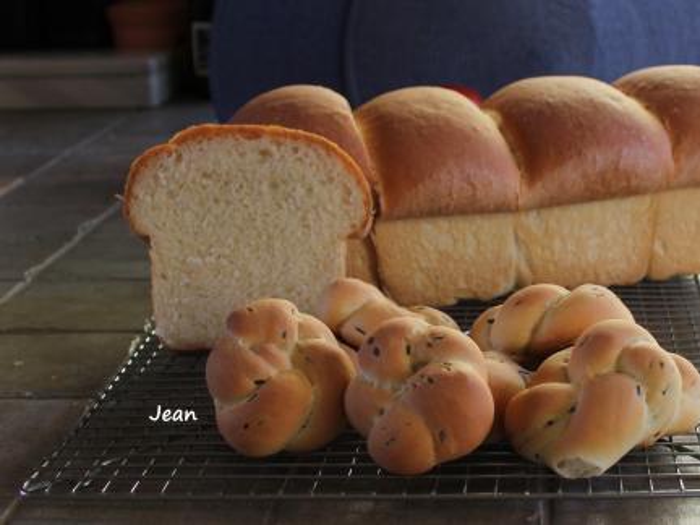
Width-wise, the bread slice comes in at 11.3 centimetres.
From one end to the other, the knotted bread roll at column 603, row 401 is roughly 8.1 centimetres.
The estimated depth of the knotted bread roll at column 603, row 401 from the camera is 68.9 centimetres.
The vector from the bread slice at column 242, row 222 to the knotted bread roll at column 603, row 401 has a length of 24.1 centimetres.
